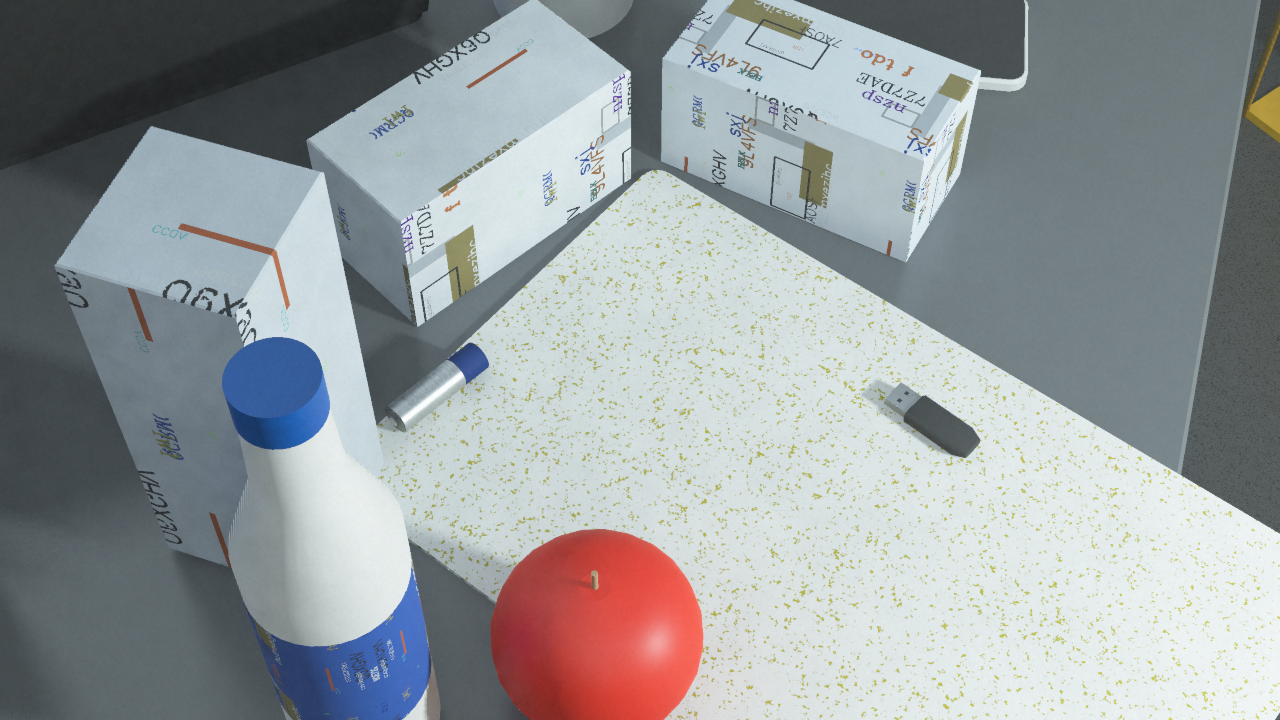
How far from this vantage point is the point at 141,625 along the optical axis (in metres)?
0.763

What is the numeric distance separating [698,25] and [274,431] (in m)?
0.390

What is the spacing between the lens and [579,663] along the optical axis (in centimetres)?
67.5

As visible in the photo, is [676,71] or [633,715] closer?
[633,715]

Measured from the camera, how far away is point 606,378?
0.834 metres

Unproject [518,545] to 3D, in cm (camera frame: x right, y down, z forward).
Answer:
(-5.2, 7.9, 78.3)

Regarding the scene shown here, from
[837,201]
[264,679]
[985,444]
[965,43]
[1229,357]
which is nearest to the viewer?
[264,679]

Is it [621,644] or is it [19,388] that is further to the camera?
[19,388]

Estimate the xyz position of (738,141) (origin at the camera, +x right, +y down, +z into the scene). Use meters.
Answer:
(0.047, -0.103, 0.873)

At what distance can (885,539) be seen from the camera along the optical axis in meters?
0.784

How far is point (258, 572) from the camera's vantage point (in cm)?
60.7

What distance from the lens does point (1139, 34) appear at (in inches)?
38.10

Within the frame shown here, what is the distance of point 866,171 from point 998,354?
103 mm

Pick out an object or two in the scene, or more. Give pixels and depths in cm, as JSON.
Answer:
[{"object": "battery", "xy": [437, 387], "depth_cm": 81.5}, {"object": "box", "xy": [817, 118], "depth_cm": 83.4}]

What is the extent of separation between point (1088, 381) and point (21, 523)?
0.475m

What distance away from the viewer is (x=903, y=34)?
0.956 meters

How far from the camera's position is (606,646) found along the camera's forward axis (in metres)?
0.676

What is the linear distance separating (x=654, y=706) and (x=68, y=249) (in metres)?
0.268
